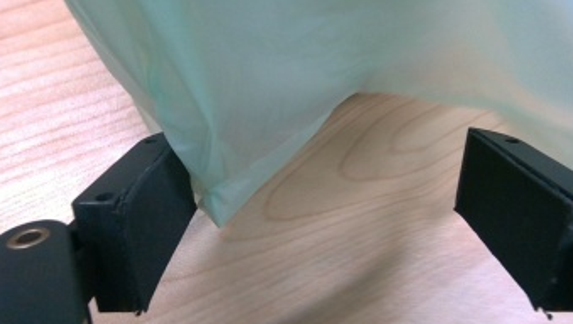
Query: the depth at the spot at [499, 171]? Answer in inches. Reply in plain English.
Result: The spot at [499, 171] sits 3.2 in from the camera.
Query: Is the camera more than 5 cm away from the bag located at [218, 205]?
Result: yes
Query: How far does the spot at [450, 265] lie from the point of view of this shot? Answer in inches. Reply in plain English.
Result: In this image, the depth of the spot at [450, 265] is roughly 4.8 in.
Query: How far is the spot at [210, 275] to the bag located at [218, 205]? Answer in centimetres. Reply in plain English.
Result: The spot at [210, 275] and the bag located at [218, 205] sit about 2.6 cm from each other.
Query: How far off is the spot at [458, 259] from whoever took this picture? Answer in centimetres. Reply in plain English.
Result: The distance from the camera to the spot at [458, 259] is 12.2 cm.
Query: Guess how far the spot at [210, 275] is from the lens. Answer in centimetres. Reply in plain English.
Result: The camera is separated from the spot at [210, 275] by 11.6 cm.
